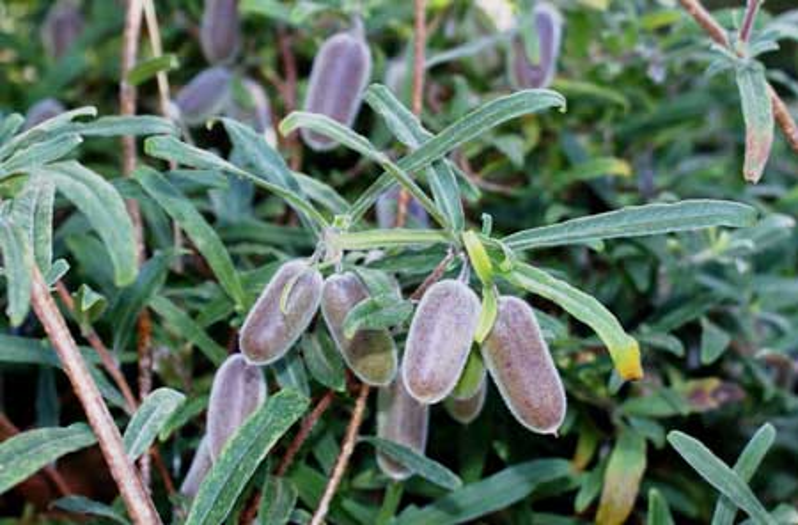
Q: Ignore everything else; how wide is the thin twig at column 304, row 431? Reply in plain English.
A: 0.2 centimeters, roughly.
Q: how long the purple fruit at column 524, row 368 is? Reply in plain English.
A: It's about 2.3 centimeters long.
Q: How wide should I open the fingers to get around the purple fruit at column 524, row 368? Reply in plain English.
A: Roughly 0.9 centimeters.
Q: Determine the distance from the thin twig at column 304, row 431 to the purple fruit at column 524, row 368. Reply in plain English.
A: My estimate is 5.1 centimeters.
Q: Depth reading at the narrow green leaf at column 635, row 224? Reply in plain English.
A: Approximately 27.4 centimeters.
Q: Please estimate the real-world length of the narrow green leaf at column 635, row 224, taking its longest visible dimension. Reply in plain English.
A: Somewhere around 4.1 centimeters.
